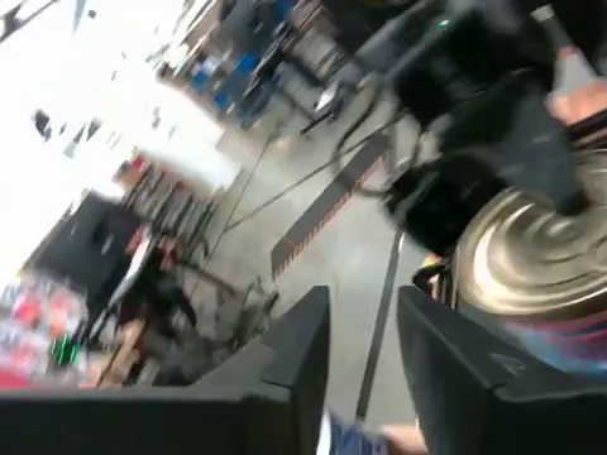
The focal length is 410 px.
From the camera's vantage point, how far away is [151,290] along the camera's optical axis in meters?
3.093

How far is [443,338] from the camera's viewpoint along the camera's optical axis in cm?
7.3

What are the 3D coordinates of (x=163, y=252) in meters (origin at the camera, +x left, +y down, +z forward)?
(1.088, 0.193, 3.269)

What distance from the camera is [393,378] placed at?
6.046 feet

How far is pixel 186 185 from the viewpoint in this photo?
575.2 centimetres

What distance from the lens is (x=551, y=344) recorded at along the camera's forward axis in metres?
0.141

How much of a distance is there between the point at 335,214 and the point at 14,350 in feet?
10.687

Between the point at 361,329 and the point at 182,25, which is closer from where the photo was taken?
the point at 361,329

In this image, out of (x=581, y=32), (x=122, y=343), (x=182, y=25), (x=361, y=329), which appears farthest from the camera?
(x=182, y=25)

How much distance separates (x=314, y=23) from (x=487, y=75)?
487.9 centimetres

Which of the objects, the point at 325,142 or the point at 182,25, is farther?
the point at 182,25

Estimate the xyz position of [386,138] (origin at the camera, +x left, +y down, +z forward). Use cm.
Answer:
(-67.9, -72.7, 331.8)

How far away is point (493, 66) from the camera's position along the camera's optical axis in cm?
21.0

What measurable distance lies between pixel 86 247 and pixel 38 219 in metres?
1.902

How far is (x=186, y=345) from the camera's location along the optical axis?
3.098 metres

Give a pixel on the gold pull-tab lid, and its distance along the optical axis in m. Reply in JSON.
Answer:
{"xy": [589, 240], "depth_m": 0.138}

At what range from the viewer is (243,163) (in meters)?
6.149

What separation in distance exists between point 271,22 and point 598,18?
13.859 feet
